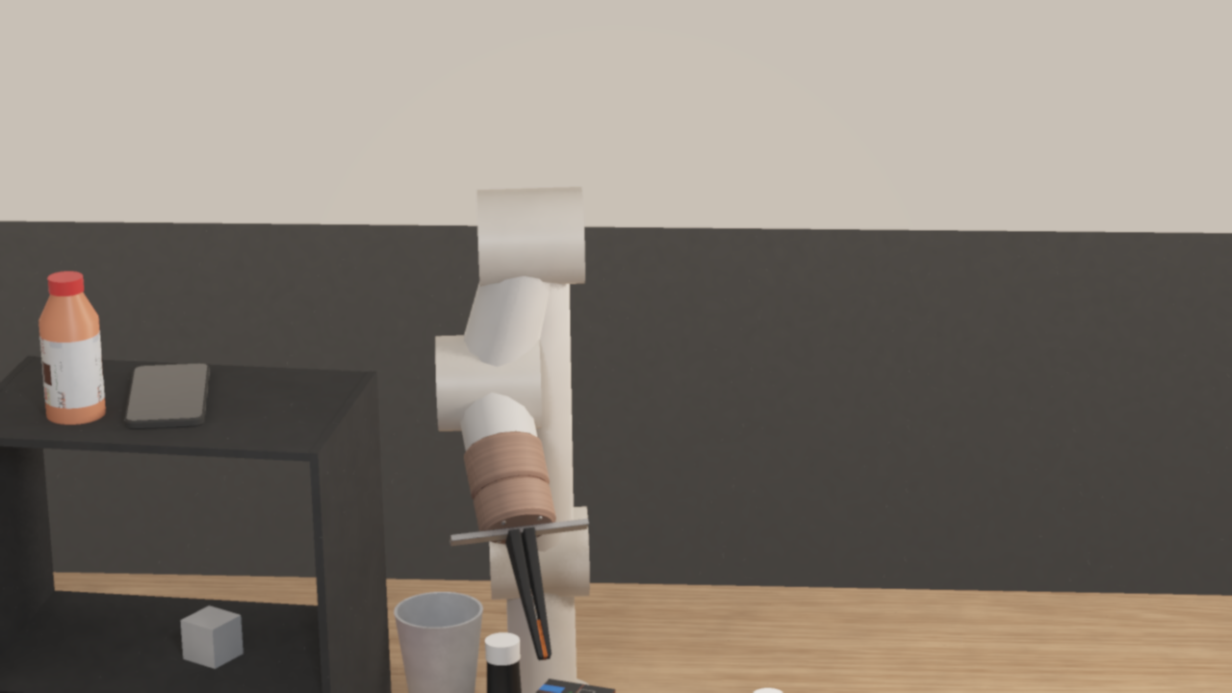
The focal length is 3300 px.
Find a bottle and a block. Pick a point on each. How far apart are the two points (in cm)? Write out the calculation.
Bottle: pixel (71, 353), depth ≈ 285.5 cm
Block: pixel (212, 636), depth ≈ 294.2 cm
Gap across the image ≈ 27.6 cm
Depth gap = 294.2 - 285.5 = 8.7 cm
Distance = √(gap across the image² + depth gap²) = √(27.6² + 8.7²) = 28.9 cm
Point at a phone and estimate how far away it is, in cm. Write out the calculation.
Position in the image: (167, 397)
Edges: (128, 396), (206, 396)
Apparent size = 206 - 128 = 78 px
Physical size ≈ 6.9 cm
Depth = focal length × physical size / apparent size = 3300 × 6.9 / 78 = 291.9 cm
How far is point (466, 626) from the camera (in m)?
3.35
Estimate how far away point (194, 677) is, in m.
2.94
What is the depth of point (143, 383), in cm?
294.7
